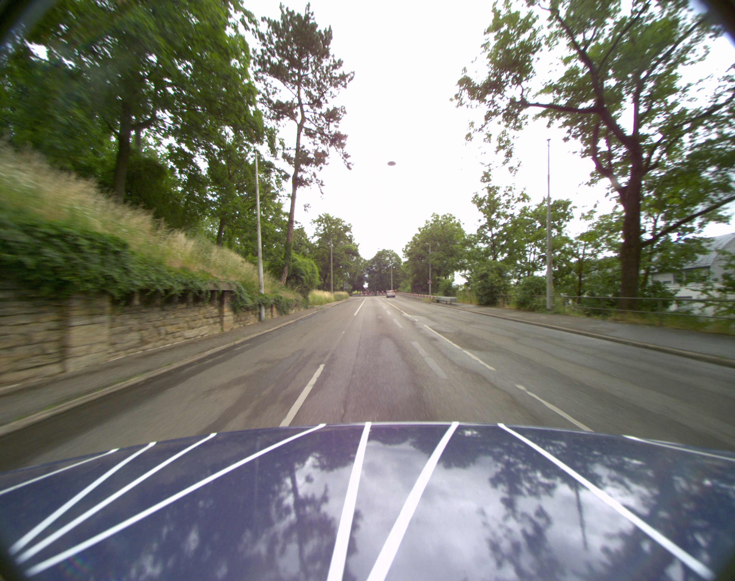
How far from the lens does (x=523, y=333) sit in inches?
380

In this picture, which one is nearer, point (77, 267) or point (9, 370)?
point (9, 370)

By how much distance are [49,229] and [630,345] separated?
13.2 metres

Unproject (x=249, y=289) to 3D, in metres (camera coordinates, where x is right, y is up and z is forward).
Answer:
(-5.35, 0.16, 11.58)

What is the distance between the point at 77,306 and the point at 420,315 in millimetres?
15057

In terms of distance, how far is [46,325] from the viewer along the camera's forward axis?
183 inches

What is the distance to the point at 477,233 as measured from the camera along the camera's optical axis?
2332cm

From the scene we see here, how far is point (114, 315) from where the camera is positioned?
5939mm

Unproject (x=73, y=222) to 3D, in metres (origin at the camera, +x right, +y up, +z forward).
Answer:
(-5.95, 1.43, 5.19)

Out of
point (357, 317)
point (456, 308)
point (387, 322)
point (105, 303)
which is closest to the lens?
point (105, 303)

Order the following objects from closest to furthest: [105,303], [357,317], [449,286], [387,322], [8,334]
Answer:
[8,334], [105,303], [387,322], [357,317], [449,286]

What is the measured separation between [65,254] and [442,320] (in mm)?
13388

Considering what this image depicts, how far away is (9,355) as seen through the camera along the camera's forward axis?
4.17 m

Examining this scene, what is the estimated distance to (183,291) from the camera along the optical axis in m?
7.63

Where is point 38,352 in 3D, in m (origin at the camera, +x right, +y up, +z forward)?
(-5.80, -1.03, 4.52)

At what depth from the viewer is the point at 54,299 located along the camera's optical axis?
4.82 metres

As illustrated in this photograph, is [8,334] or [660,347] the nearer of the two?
[8,334]

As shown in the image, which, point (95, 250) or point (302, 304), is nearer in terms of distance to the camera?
point (95, 250)

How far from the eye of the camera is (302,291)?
915 inches

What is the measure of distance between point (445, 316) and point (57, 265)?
15.3 metres

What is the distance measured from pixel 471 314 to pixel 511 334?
7.68 metres

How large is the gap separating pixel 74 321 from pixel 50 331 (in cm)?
33

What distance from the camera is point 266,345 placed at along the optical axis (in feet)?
28.1
